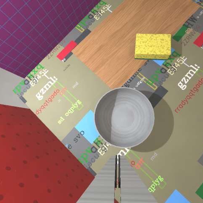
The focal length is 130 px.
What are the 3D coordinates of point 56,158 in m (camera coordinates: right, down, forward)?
(-0.160, 0.206, 0.482)

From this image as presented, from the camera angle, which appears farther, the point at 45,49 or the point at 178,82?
the point at 45,49

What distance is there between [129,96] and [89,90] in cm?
14.4

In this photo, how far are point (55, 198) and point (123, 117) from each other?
0.278 meters

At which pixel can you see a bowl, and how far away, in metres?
(123,117), 0.409 metres

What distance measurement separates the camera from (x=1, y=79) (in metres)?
1.557

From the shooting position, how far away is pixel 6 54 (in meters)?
0.635

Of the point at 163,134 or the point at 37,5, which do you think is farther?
the point at 37,5

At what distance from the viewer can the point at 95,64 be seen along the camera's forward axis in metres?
0.463

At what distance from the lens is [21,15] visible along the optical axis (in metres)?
0.568

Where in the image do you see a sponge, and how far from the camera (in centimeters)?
(152, 46), 39.6 centimeters

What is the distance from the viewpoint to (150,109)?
0.354 m

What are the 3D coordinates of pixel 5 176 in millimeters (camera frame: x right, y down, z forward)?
(-207, 163, 302)

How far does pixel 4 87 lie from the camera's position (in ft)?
5.021

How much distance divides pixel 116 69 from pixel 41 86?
0.278 m

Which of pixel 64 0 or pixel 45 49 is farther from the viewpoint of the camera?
pixel 45 49

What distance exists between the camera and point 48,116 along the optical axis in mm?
461

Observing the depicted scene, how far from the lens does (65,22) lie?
73.7 cm

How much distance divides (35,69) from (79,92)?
0.196 meters
